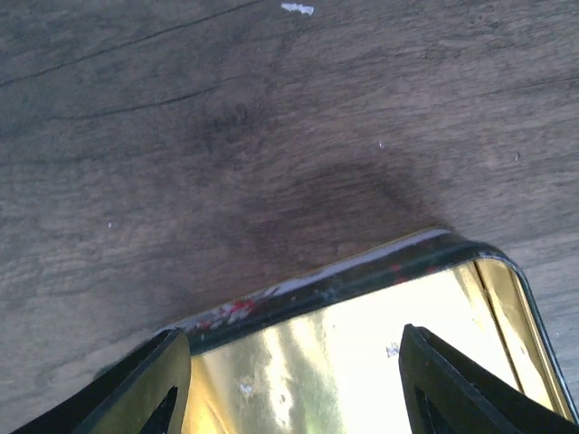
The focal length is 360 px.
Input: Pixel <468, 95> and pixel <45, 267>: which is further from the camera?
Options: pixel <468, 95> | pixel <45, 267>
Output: pixel <45, 267>
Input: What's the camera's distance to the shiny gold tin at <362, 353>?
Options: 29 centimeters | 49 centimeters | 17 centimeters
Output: 17 centimeters
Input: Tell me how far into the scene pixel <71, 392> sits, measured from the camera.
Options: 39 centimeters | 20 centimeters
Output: 20 centimeters
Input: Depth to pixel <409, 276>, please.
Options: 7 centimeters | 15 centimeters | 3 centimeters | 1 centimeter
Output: 15 centimeters
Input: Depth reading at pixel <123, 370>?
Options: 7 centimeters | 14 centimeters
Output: 7 centimeters
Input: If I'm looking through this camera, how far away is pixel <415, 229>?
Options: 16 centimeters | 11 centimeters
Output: 16 centimeters
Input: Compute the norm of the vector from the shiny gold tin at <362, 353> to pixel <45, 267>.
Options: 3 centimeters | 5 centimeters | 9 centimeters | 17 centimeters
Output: 17 centimeters
